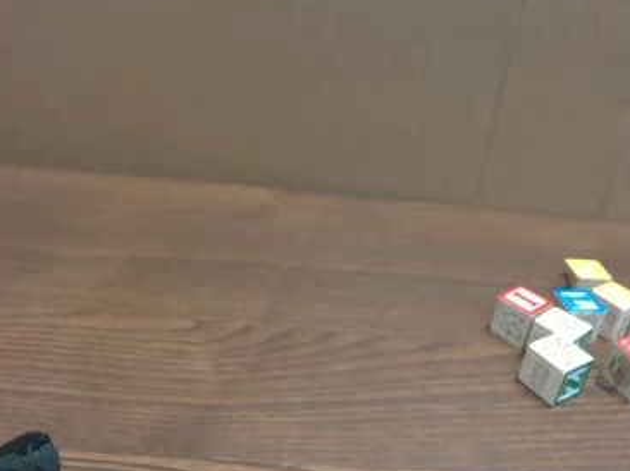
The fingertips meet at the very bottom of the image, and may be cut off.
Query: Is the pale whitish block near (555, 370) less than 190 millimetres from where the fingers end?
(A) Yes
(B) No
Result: B
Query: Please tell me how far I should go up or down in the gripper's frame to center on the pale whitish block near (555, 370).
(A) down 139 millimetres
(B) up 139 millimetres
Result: A
